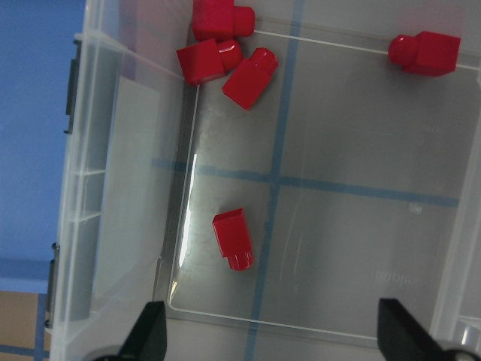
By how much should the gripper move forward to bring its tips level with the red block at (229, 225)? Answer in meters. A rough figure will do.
Counting only the direction the gripper points, the red block at (229, 225) is ahead of the jaw tips by 0.18 meters.
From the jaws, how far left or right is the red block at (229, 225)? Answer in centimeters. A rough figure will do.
Lining my fingers up with the red block at (229, 225) takes a sideways move of 3 centimeters left.
